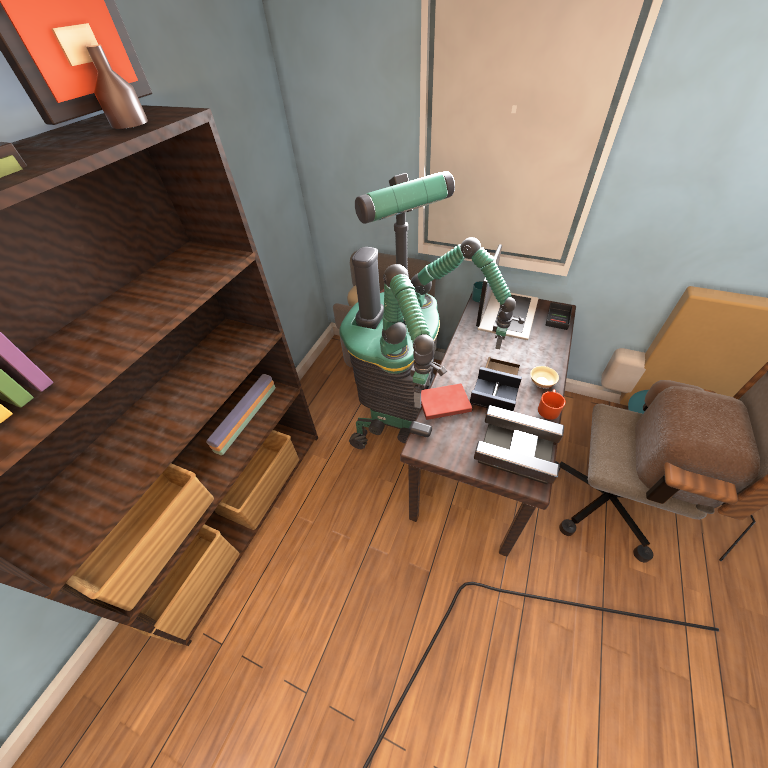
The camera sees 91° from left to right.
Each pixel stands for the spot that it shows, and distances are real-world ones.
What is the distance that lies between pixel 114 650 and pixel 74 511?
1066mm

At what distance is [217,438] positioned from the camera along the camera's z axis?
1804 millimetres

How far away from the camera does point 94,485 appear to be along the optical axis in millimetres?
1361

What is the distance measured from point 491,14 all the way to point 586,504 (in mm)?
2442

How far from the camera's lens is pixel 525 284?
237.1 centimetres

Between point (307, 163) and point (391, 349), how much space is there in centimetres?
147.7

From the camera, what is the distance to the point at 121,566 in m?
1.35

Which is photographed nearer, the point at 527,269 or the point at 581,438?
the point at 527,269

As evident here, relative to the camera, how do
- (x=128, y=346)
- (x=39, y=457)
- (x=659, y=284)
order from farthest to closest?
(x=659, y=284), (x=39, y=457), (x=128, y=346)

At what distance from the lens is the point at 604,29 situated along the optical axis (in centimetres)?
145.8

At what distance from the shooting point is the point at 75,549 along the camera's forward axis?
120.9 centimetres

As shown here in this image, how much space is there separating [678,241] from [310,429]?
2.31 m

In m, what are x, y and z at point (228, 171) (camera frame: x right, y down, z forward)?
(-0.556, -0.759, 1.344)

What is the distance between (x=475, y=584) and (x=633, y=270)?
189.3 centimetres

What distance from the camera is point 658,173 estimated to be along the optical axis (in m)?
1.73

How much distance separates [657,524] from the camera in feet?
6.93

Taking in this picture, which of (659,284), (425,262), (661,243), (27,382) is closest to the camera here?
(27,382)

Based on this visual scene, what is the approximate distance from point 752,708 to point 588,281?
2.10m

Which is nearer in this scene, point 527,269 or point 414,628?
point 414,628

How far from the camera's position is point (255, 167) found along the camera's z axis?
209.2 centimetres

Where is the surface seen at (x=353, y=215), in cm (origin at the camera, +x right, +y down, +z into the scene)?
(-20.3, -111.9, 249.9)

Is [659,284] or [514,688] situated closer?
[514,688]

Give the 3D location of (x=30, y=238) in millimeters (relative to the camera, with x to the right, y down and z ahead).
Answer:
(-1077, -443, 1146)
